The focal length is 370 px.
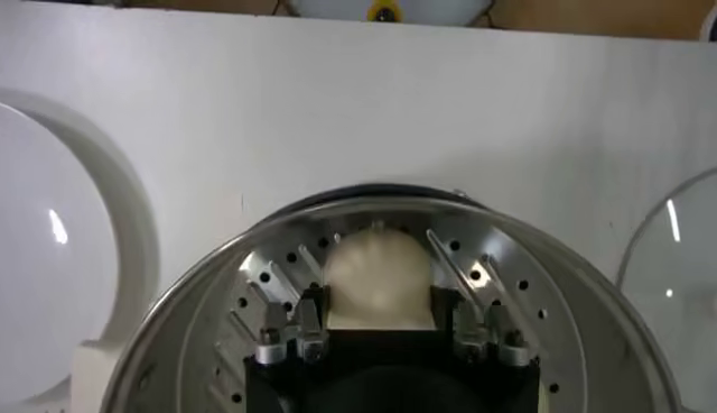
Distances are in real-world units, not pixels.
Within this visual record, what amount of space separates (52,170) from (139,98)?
0.367 feet

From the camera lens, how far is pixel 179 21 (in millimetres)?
360

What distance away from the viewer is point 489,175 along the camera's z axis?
0.38 metres

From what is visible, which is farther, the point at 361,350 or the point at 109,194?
the point at 109,194

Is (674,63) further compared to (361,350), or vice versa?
(674,63)

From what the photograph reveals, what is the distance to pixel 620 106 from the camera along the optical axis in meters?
0.38

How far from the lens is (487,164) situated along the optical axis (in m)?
0.38

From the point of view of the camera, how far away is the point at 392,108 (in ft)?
1.23

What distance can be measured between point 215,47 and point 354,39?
0.455 feet

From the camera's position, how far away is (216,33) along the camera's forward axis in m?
0.36

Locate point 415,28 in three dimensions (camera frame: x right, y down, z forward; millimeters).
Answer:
(53, -181, 369)

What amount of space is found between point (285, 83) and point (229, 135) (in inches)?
3.04

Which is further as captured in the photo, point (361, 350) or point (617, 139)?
point (617, 139)

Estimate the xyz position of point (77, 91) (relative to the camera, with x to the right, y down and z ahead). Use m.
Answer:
(-0.285, -0.116, 0.363)

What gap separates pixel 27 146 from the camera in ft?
1.18

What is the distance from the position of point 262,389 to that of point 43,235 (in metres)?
0.39

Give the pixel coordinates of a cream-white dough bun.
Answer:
(378,280)

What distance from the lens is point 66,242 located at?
0.38 metres
